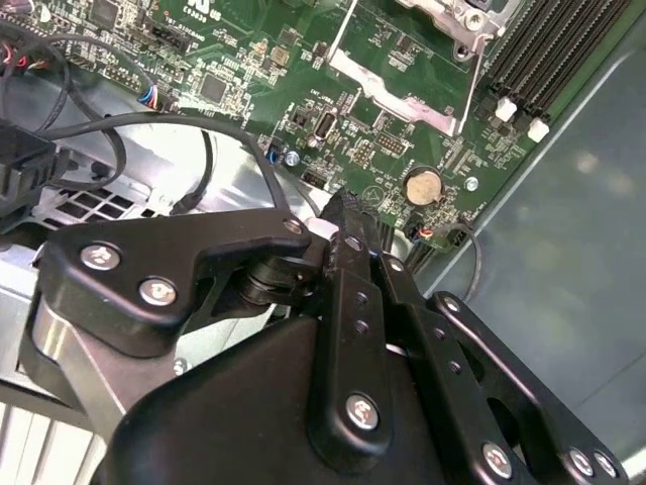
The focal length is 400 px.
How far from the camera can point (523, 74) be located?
0.193 metres

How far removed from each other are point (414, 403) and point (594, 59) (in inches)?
7.83

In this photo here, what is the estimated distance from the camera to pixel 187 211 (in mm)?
243

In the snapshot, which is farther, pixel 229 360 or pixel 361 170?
pixel 361 170

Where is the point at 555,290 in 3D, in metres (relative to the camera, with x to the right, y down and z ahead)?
(0.096, 0.020, 0.162)

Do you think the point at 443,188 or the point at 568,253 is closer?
the point at 568,253

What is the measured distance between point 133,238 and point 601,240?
162mm

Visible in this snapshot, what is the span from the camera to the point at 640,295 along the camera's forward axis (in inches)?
5.07

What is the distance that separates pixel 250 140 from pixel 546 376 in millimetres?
162

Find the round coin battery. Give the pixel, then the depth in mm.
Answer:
[423, 185], 218 mm

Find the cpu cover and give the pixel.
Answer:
(397, 97)

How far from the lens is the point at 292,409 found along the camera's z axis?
6.4 centimetres

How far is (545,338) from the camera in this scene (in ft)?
0.508

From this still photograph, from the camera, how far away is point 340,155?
8.56 inches

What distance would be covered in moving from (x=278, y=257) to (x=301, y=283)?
1.1 cm

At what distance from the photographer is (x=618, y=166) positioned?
6.34 inches

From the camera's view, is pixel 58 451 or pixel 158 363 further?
pixel 58 451

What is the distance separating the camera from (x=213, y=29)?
189 millimetres

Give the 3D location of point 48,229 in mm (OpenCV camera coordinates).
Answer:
(-129, -5, 188)
